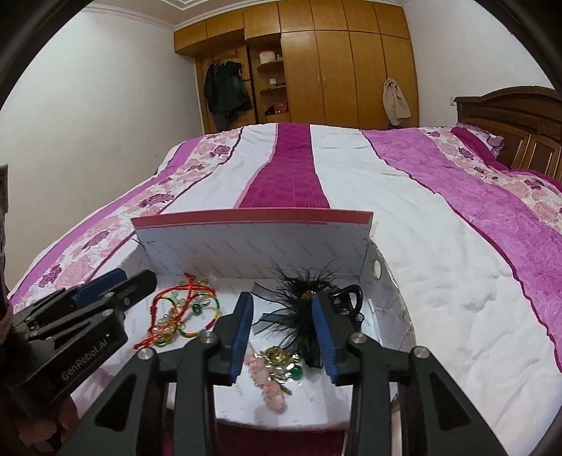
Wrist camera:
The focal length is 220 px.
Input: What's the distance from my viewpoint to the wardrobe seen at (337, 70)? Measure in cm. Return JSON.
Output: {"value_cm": 177.6}
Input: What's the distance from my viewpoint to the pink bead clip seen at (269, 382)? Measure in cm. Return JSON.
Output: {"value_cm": 12.8}
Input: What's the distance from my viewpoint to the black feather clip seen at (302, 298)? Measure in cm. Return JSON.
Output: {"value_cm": 16.3}
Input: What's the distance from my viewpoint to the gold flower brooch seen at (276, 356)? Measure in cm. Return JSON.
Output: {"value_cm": 15.3}
